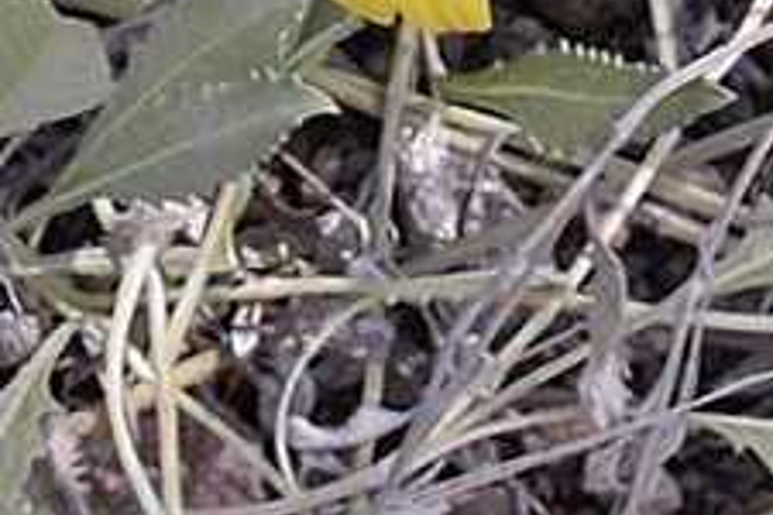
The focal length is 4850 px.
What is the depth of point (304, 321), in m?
0.598
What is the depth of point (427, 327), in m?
0.600
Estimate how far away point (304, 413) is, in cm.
59.3
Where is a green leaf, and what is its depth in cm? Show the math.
Pixel: (575, 97)
Endpoints: (444, 90), (723, 104)
Size in pixels = √((723 - 444)² + (104 - 90)²) = 279 px
Real size ≈ 3.4 cm
Depth = focal length × real size / size in pixels = 4850 × 3.4 / 279 = 59.1 cm
